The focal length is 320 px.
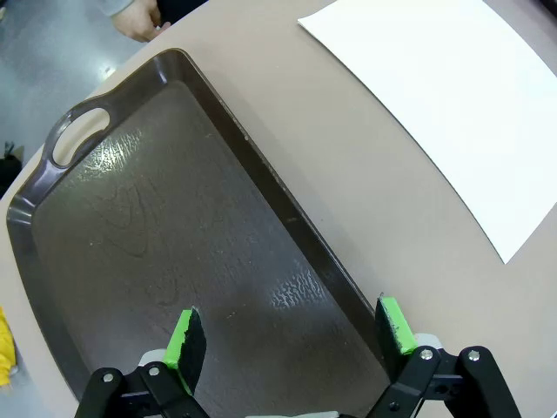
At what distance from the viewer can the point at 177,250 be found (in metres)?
0.25

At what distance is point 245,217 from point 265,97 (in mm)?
107

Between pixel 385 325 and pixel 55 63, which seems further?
pixel 55 63

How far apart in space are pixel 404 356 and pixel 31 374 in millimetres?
413

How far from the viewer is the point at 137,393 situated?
0.08 meters

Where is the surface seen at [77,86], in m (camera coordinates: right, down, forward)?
(-1.103, -0.697, 1.387)

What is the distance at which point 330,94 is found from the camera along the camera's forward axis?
0.26 metres

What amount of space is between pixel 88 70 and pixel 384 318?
1.87 metres

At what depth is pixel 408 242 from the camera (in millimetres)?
232

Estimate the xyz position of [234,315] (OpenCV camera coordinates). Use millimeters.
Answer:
(-34, 80, 238)

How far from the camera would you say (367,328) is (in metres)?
0.22

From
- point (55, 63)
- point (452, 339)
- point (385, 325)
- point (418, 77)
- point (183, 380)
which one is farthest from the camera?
point (55, 63)

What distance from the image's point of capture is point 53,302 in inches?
10.38

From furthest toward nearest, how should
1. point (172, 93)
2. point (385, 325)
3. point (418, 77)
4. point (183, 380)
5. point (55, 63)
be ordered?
1. point (55, 63)
2. point (172, 93)
3. point (418, 77)
4. point (385, 325)
5. point (183, 380)

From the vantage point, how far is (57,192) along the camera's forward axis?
28.1 cm

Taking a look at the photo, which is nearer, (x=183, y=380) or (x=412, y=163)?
(x=183, y=380)

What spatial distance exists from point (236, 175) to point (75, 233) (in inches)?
6.99

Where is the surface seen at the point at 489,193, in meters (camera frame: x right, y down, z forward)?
(0.180, -0.017, 0.226)

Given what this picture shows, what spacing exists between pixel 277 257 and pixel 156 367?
15.6cm

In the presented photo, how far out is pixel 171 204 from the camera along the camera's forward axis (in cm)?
25.8

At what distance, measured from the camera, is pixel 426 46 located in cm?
25.2

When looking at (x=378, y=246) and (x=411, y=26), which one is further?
(x=411, y=26)

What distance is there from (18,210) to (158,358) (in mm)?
321
